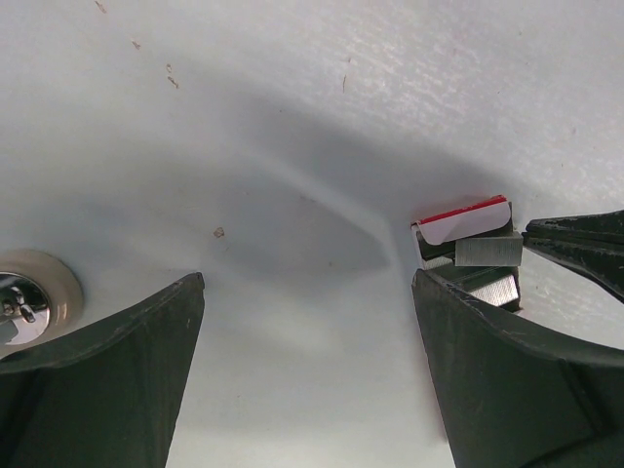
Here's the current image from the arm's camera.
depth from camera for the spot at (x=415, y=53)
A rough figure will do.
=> 14 centimeters from the camera.
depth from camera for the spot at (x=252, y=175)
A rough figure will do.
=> 14 centimeters from the camera.
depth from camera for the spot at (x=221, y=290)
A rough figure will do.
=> 15 centimeters from the camera.
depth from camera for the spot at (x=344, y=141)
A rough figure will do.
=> 15 centimeters from the camera.
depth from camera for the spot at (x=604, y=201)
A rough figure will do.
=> 17 centimeters from the camera.
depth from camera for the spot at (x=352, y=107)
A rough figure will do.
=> 14 centimeters from the camera.
